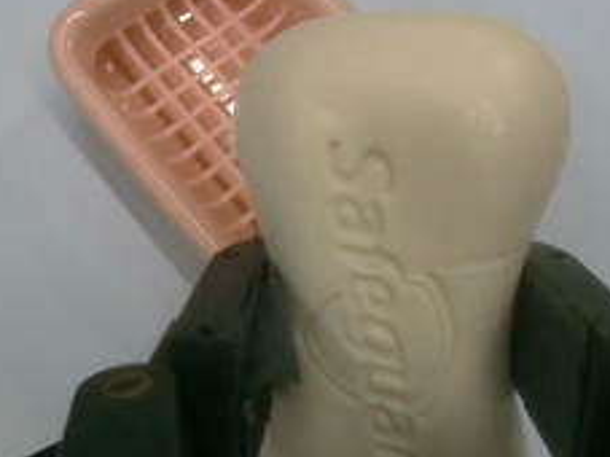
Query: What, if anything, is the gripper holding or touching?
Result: The gripper is holding a cream-colored bar of soap between its dark jaws.
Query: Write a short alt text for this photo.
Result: Gripper holding a soap bar near a pink dish
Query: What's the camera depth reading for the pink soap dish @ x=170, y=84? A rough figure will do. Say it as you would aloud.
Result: Eight inches.
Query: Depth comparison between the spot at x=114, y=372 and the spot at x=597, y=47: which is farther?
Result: The spot at x=597, y=47.
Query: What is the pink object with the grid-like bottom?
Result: It looks like a plastic soap dish.
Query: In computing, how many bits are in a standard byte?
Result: Eight bits
